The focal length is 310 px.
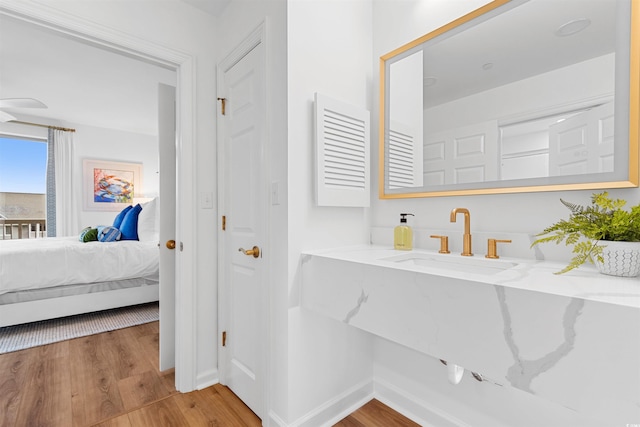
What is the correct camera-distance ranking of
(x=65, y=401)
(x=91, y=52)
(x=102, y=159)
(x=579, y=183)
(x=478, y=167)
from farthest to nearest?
(x=102, y=159) > (x=91, y=52) > (x=65, y=401) > (x=478, y=167) > (x=579, y=183)

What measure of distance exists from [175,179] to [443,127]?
171 cm

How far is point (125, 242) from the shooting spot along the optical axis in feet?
11.3

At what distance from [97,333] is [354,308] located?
2.73 m

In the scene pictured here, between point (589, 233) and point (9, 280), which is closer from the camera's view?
point (589, 233)

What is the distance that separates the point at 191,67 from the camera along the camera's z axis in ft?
6.27

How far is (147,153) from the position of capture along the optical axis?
5578 mm

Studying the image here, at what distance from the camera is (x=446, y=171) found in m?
1.49

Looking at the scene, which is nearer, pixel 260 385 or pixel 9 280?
pixel 260 385

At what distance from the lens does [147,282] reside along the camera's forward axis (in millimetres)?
3506

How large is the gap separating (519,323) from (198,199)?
175 centimetres

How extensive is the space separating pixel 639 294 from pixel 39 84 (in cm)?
485

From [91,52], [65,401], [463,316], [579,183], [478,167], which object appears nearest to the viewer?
[463,316]

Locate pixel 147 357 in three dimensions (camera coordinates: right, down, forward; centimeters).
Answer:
(-130, 108, 234)

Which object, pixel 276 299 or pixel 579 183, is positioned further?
pixel 276 299

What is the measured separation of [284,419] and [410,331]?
32.8 inches

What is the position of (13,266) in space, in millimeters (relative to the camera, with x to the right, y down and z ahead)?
(-2717, 470, 2754)

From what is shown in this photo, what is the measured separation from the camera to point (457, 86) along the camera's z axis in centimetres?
147

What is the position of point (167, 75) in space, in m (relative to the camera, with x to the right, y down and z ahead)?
(-1.54, -1.39, 3.13)

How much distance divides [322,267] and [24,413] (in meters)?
1.84

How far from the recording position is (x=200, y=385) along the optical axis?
1.92 metres

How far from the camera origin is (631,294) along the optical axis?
70cm

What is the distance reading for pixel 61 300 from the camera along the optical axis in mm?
2979
